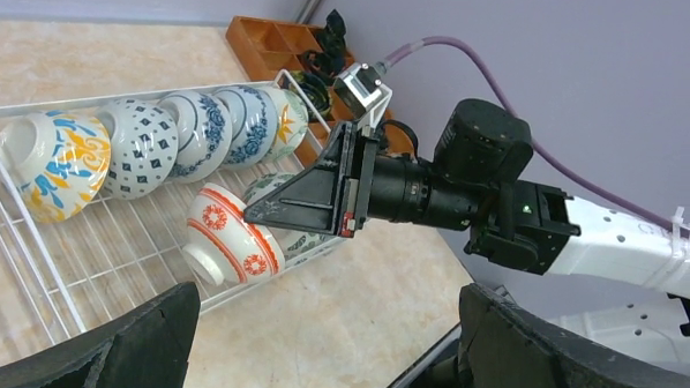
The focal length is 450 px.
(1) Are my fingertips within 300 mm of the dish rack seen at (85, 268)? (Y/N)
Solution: N.
